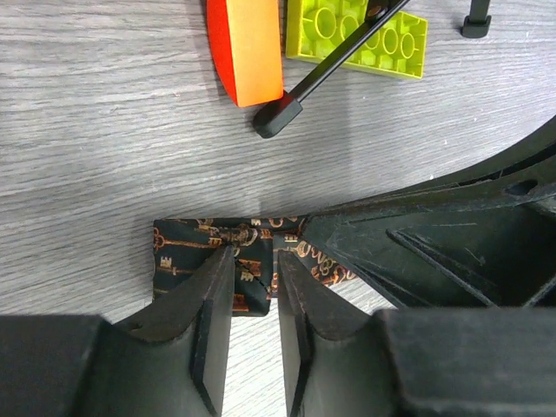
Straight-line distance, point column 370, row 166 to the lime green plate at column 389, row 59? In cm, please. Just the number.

6.1

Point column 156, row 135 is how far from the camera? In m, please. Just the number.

0.143

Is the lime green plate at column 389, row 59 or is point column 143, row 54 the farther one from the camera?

lime green plate at column 389, row 59

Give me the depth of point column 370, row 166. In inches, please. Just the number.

9.0

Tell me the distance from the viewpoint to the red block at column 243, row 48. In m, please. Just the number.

0.142

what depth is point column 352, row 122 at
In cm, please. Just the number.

21.1

